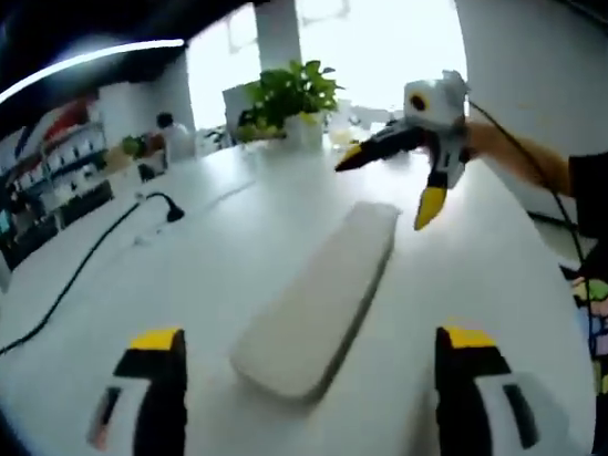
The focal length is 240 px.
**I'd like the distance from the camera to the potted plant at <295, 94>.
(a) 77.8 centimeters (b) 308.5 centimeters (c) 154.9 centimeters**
a

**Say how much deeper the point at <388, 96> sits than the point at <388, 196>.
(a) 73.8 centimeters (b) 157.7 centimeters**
b

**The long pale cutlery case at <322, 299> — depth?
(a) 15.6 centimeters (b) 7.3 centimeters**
a

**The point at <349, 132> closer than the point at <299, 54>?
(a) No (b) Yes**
b

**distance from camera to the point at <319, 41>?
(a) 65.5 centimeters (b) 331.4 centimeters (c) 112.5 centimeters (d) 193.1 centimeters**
d

